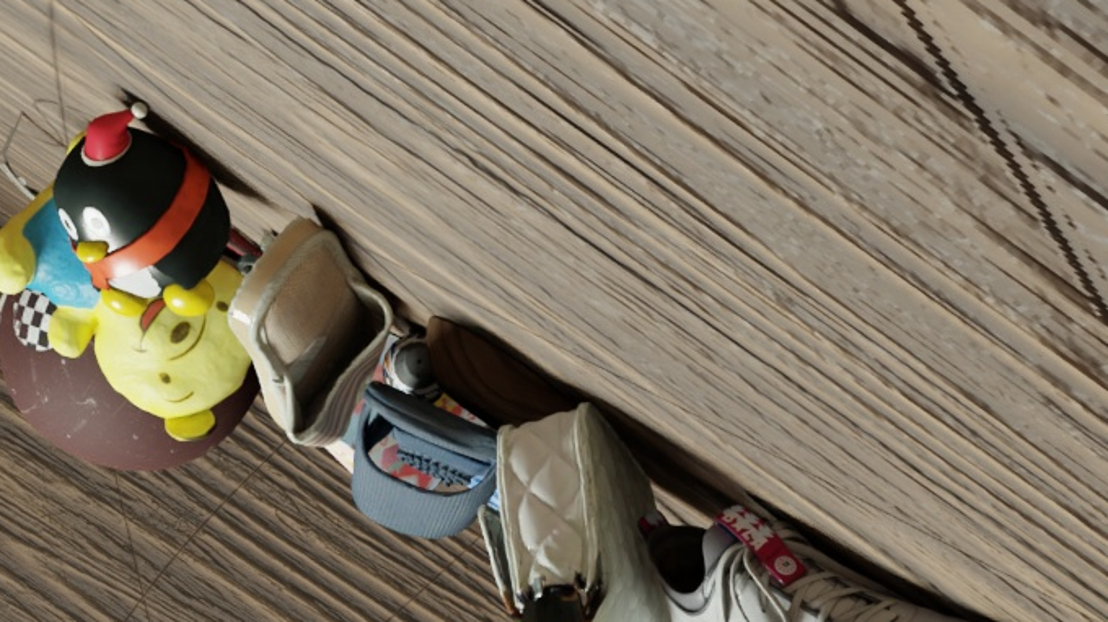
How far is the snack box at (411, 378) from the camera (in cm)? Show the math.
Opposite edges: (320, 448), (431, 367)
True size parallel to the image plane ≈ 10.3 cm
Size in pixels = √((431 - 320)² + (448 - 367)²) = 137 px
Focal length ≈ 1500 px
Depth = focal length · true size / size in pixels = 1500 · 10.3 / 137 = 112.8 cm
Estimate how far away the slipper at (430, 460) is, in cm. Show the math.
Opposite edges: (347, 431), (493, 494)
True size parallel to the image plane ≈ 10.2 cm
Size in pixels = √((493 - 347)² + (494 - 431)²) = 159 px
Depth = focal length · true size / size in pixels = 1500 · 10.2 / 159 = 96.2 cm
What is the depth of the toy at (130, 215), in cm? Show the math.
Opposite edges: (103, 114), (194, 288)
True size parallel to the image plane ≈ 12.0 cm
Size in pixels = √((194 - 103)² + (288 - 114)²) = 196 px
Depth = focal length · true size / size in pixels = 1500 · 12.0 / 196 = 91.8 cm
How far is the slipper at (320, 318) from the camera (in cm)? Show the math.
Opposite edges: (243, 276), (351, 415)
True size parallel to the image plane ≈ 11.0 cm
Size in pixels = √((351 - 243)² + (415 - 276)²) = 176 px
Depth = focal length · true size / size in pixels = 1500 · 11.0 / 176 = 93.8 cm
